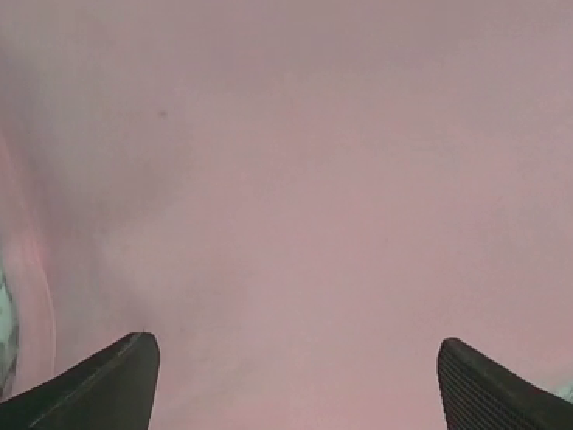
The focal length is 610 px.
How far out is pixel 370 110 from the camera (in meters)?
0.27

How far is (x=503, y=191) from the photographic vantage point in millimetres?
317

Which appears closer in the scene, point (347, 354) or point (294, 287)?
point (294, 287)

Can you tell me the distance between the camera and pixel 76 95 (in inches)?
8.40

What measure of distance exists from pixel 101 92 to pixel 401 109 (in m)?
0.13

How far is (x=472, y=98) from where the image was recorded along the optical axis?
0.958 ft

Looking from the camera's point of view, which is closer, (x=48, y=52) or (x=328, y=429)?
(x=48, y=52)

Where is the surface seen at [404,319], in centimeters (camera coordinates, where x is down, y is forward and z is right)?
(5.4, 31.0, 6.1)

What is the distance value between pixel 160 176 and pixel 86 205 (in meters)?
0.03

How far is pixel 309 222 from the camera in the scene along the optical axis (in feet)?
0.88

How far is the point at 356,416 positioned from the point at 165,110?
0.19 metres

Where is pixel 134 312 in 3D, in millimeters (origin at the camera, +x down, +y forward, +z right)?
(39, 243, -61)

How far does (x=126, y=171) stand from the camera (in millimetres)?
228

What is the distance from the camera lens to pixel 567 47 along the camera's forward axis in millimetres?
311

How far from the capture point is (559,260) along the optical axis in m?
0.35

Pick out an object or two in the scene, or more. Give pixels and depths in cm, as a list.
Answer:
- pink t-shirt (357, 160): 27.2 cm

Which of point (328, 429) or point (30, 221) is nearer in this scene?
point (30, 221)

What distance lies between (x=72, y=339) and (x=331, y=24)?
0.16m
